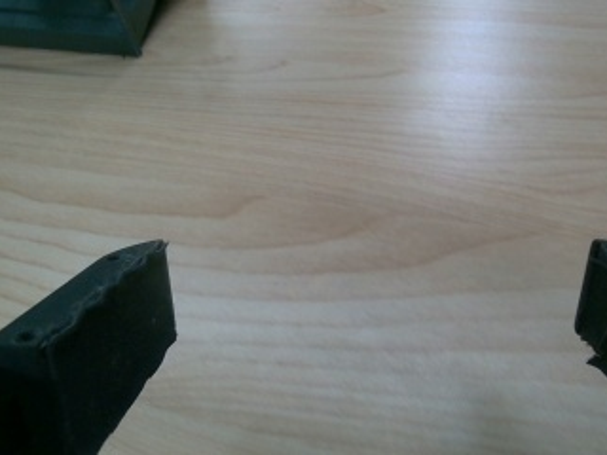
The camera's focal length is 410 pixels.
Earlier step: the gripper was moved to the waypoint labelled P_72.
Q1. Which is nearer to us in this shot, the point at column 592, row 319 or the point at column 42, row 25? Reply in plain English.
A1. It looks like the point at column 592, row 319 is nearer.

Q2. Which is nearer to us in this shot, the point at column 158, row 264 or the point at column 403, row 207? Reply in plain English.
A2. The point at column 158, row 264 sits closer.

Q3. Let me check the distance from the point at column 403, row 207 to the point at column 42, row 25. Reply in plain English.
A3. Straight line: 23.9 cm.

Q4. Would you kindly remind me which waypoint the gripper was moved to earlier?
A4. The gripper was moved to waypoint P_72.

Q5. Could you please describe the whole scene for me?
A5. The view looks down on a pale surface with a wood-grain pattern and a soft patch of reflected light towards the top right. Dark gripper fingers show at the lower left and right edges, and part of a dark green object is visible in the top left corner. The middle of the surface is empty.

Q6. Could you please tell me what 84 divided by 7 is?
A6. It is 12

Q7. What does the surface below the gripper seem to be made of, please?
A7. Wood or wood-look laminate

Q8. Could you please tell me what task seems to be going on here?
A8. Unclear; the open gripper holds nothing

